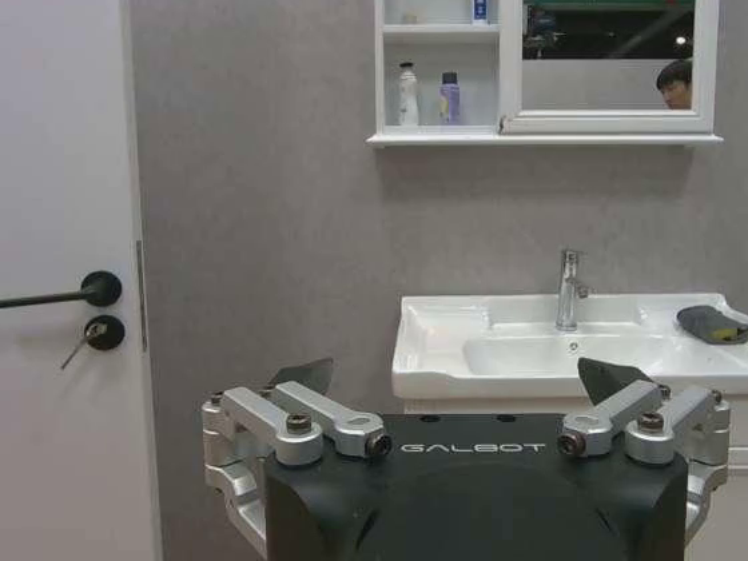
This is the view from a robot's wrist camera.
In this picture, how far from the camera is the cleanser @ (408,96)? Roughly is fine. 121 centimeters
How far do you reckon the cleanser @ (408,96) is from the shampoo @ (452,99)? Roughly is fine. 10 centimeters
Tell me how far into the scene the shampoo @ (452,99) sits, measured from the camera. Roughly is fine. 119 centimeters
